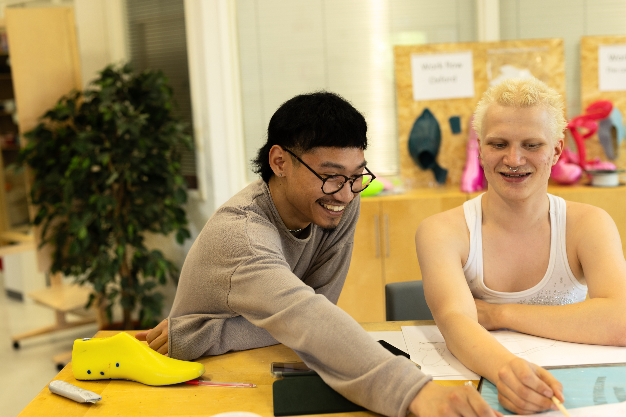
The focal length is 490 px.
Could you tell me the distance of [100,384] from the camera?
1105 millimetres

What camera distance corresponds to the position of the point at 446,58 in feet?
10.1

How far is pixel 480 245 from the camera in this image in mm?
1414

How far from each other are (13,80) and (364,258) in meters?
2.39

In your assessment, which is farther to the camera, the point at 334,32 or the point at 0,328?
the point at 0,328

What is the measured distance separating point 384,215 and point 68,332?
2537 millimetres

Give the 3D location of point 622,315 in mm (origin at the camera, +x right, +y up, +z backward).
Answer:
(721, -250, -1145)

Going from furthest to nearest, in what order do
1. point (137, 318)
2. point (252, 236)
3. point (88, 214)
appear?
1. point (137, 318)
2. point (88, 214)
3. point (252, 236)

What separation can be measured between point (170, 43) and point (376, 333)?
2.79 meters

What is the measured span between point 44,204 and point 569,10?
350cm

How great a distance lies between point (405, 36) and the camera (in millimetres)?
3197

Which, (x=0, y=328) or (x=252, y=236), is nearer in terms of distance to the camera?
(x=252, y=236)

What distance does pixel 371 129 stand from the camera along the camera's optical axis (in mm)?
3262

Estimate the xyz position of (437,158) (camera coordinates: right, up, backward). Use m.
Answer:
(0.80, 0.32, -3.13)

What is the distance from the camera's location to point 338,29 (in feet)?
10.5

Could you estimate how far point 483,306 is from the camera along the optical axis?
1.30 metres

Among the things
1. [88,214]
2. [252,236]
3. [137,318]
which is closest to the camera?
[252,236]

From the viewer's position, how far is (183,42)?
3320 millimetres

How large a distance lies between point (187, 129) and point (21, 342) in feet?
6.34

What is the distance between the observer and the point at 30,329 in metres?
3.73

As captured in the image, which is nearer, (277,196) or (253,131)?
(277,196)

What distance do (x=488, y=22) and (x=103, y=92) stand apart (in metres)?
2.39

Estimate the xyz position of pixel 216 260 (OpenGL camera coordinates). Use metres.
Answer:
(-0.22, -0.12, -1.13)
